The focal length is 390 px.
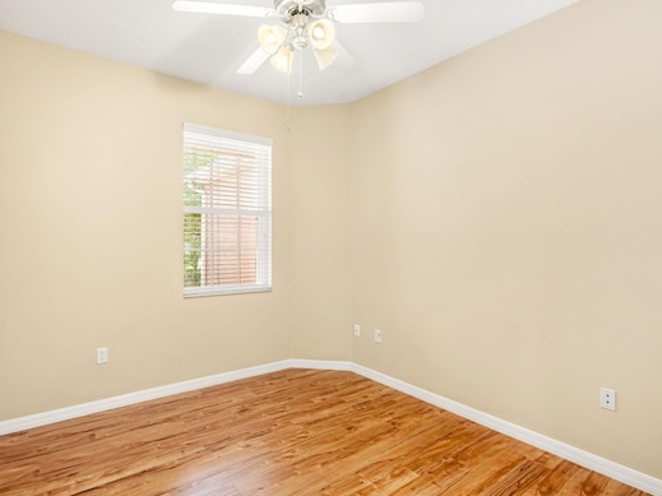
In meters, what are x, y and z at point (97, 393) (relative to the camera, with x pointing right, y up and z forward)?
(-1.73, -1.08, 2.86)

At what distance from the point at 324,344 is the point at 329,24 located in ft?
9.52

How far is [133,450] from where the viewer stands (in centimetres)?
235

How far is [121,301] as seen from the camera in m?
2.96

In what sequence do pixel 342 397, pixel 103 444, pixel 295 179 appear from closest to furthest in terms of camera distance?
pixel 103 444
pixel 342 397
pixel 295 179

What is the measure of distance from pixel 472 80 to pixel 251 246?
2331 mm

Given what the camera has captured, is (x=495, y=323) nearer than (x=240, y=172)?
Yes

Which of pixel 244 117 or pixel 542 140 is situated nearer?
pixel 542 140

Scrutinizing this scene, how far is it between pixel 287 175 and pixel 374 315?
161 centimetres

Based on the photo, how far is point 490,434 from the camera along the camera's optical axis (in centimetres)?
265

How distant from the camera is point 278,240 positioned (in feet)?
12.6

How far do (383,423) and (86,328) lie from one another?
224cm

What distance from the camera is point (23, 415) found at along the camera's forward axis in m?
2.58

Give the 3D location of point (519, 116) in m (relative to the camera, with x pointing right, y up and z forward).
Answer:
(1.22, 0.85, 2.57)

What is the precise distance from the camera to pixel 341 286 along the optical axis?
392 cm

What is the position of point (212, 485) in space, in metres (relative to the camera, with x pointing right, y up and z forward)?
(-0.62, -1.23, 2.04)

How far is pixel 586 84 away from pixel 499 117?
0.53 metres

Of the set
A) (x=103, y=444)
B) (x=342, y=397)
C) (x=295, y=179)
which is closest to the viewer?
(x=103, y=444)

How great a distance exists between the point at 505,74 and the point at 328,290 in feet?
7.72

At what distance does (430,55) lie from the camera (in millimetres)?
2908

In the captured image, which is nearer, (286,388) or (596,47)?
(596,47)

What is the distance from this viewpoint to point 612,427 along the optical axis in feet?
7.19

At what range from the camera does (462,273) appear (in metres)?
2.93
